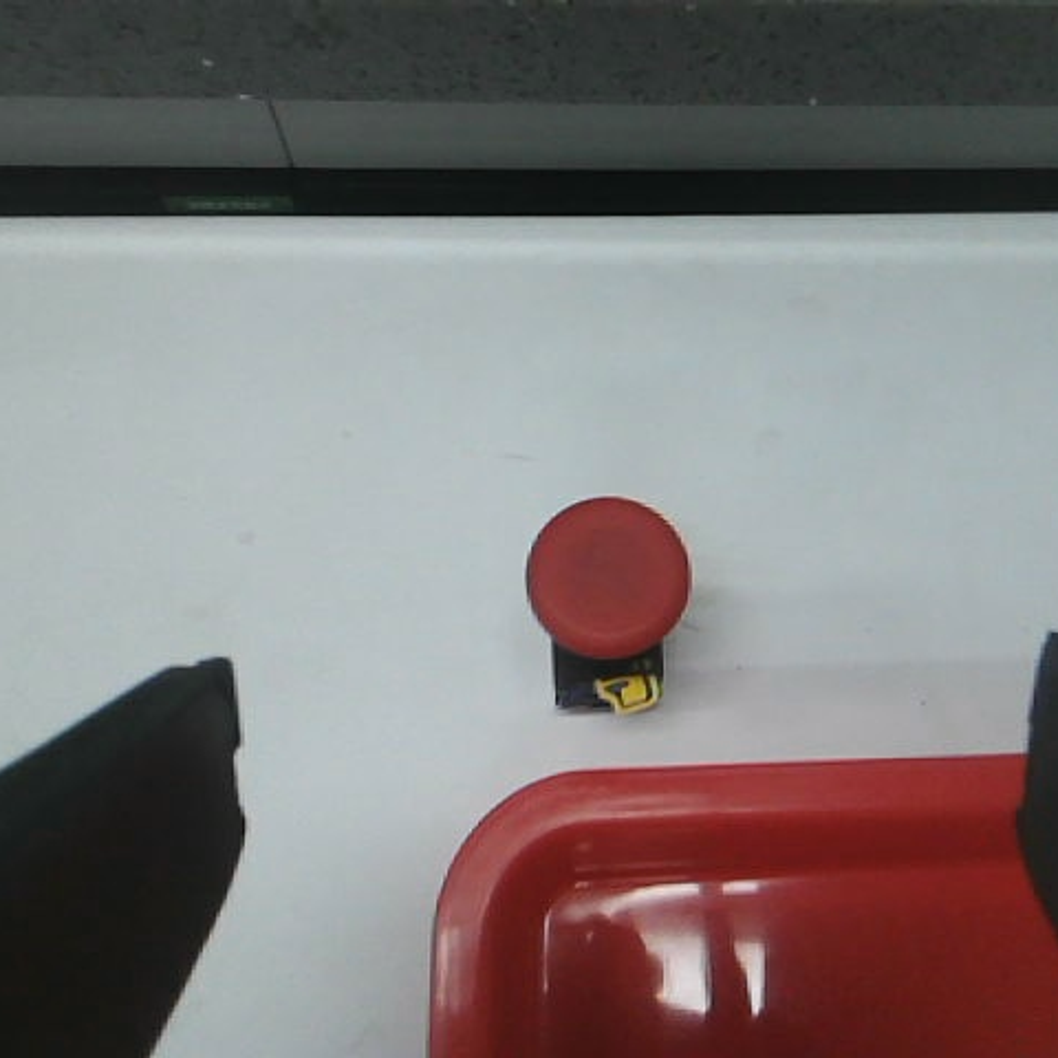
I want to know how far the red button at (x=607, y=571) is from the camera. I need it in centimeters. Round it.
Along the camera's viewing axis, the red button at (x=607, y=571) is 25 centimeters out.

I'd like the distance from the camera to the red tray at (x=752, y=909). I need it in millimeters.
The red tray at (x=752, y=909) is at a depth of 290 millimeters.

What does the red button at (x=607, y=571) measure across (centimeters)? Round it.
The real width of the red button at (x=607, y=571) is roughly 4 centimeters.

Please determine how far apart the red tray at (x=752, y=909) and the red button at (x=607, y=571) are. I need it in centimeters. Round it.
Measured in 3D, the distance from the red tray at (x=752, y=909) to the red button at (x=607, y=571) is 11 centimeters.

